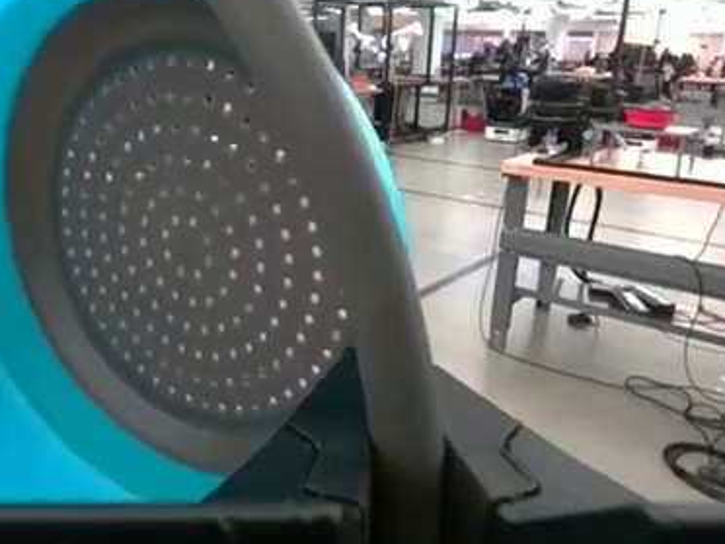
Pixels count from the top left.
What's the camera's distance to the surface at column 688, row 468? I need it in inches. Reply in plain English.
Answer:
The camera is 83.1 inches from the surface at column 688, row 468.
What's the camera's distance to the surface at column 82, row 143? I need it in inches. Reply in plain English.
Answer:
The camera is 6.7 inches from the surface at column 82, row 143.
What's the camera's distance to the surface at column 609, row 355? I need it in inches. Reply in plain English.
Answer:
The camera is 112.7 inches from the surface at column 609, row 355.
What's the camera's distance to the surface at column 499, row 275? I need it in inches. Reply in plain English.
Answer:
The camera is 111.2 inches from the surface at column 499, row 275.
